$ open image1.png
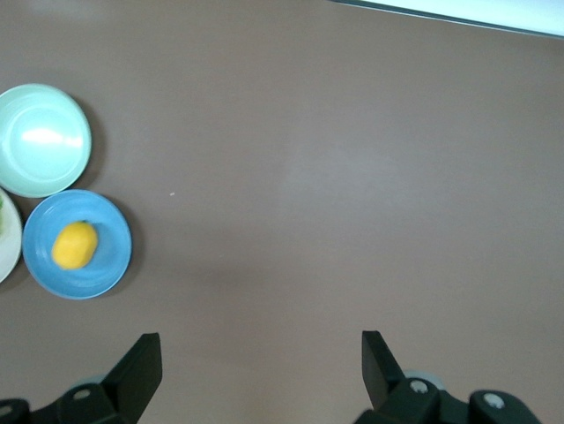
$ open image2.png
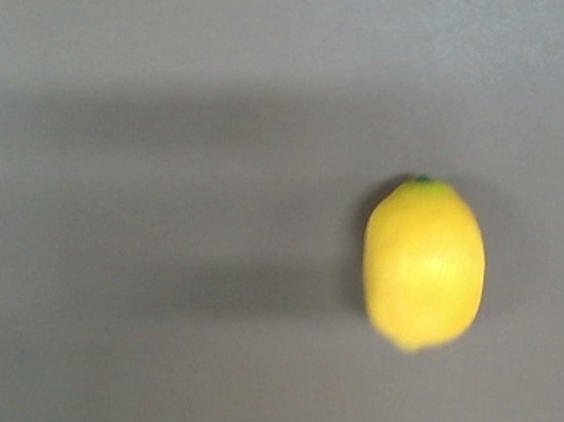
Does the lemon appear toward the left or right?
right
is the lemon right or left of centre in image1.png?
left
